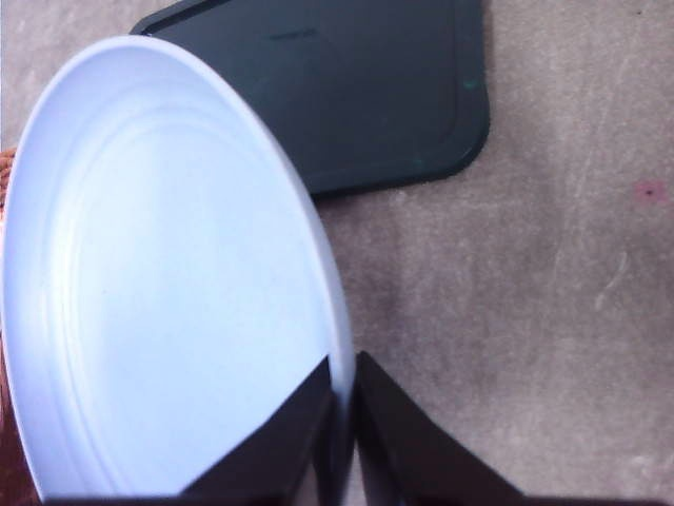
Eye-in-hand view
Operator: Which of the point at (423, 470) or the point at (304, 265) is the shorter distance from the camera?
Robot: the point at (423, 470)
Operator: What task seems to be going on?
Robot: The gripper seems to be picking up or moving a plate.
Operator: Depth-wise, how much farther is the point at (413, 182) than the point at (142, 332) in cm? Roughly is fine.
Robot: 3 centimetres
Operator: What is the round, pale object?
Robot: A plate
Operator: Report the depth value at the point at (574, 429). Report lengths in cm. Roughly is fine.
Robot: 17 centimetres
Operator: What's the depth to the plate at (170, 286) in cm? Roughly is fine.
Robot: 18 centimetres
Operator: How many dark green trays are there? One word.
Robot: One
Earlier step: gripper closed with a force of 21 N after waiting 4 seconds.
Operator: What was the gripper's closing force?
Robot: 21 N
